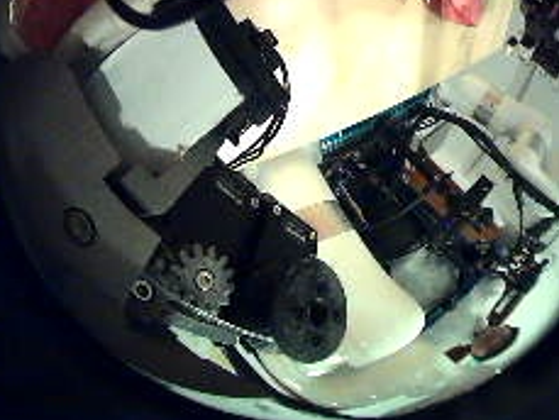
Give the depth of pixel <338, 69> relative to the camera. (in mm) Roughly 141 mm
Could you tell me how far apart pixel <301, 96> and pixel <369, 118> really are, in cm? Roughly 21.0 cm
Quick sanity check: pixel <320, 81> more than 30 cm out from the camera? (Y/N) N
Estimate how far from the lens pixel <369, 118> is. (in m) Roughly 0.300 m
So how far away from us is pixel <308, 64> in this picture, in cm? Roughly 13.0 cm
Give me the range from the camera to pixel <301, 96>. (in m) Roughly 0.164 m
